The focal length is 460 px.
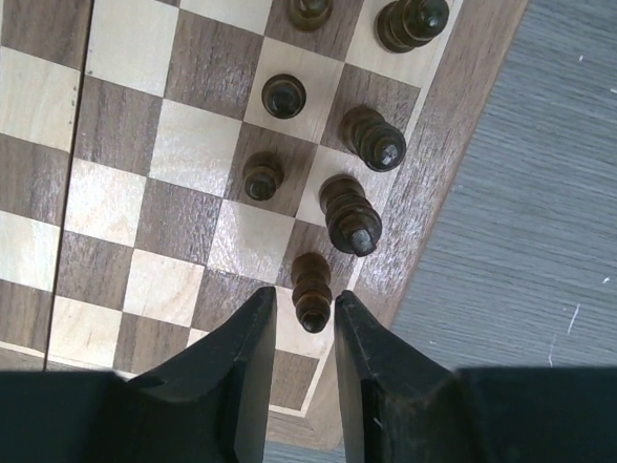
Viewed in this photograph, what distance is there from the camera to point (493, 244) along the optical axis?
0.215m

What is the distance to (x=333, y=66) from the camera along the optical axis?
0.540 feet

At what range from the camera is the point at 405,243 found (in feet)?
0.618

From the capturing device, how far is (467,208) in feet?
0.687

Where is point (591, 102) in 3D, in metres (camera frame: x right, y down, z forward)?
(0.122, -0.056, 0.195)

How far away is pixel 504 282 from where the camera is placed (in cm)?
22.2

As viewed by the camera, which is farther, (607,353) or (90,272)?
(607,353)

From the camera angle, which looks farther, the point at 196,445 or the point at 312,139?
the point at 312,139

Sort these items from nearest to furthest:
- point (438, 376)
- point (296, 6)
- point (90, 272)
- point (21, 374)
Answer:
point (21, 374) < point (438, 376) < point (296, 6) < point (90, 272)

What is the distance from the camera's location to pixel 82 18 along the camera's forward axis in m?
0.157

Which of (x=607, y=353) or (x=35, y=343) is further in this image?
(x=607, y=353)

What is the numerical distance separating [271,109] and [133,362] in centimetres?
13.2

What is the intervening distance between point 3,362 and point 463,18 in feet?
0.781

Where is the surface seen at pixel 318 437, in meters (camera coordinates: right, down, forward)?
(0.005, 0.102, 0.222)

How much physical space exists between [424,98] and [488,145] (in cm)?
4.9

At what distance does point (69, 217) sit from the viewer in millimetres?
181

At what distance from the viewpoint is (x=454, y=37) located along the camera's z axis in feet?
0.533

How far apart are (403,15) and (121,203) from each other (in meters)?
0.123

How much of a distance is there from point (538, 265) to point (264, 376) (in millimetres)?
163

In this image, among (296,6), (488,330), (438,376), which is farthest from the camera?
(488,330)

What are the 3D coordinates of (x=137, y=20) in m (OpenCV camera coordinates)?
(-0.059, -0.073, 0.158)

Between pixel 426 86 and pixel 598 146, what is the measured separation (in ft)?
0.308

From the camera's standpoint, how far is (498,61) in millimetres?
165
